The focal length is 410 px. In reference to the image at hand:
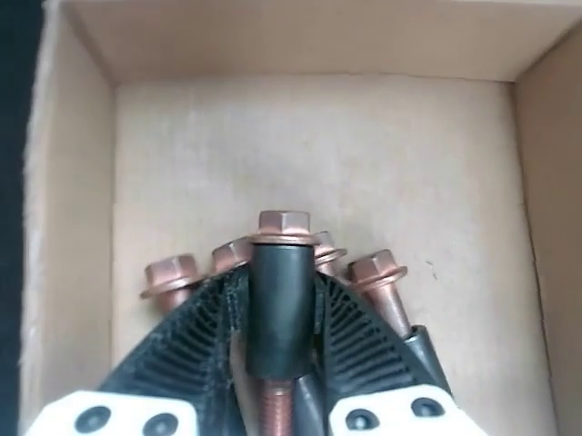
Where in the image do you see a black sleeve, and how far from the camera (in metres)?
[280,313], 0.117 metres

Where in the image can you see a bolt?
[284, 223]

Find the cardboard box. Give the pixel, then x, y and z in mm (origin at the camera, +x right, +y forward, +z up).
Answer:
(301, 41), at (5, 153, 63)

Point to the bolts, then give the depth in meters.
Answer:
[170,271], 0.144 meters

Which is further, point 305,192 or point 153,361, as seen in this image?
point 305,192

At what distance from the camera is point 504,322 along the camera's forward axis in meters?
0.16

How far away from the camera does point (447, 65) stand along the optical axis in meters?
0.17

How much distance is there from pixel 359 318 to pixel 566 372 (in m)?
0.10

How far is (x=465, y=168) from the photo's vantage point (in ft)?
0.56

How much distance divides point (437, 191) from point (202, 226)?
3.75 inches

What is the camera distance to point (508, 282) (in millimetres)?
164

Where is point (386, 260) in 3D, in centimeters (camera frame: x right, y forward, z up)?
(3.5, 14.7, -1.7)

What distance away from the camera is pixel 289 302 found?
0.386ft

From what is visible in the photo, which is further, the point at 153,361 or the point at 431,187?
the point at 431,187

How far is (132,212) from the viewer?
6.30 inches

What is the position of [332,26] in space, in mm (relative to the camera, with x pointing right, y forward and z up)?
(16, 147, 66)

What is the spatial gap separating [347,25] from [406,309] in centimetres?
10.7

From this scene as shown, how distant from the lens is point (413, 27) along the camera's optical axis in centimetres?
14.8

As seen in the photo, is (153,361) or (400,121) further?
(400,121)

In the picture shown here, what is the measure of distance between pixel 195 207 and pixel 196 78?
0.174 feet

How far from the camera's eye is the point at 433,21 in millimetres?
145
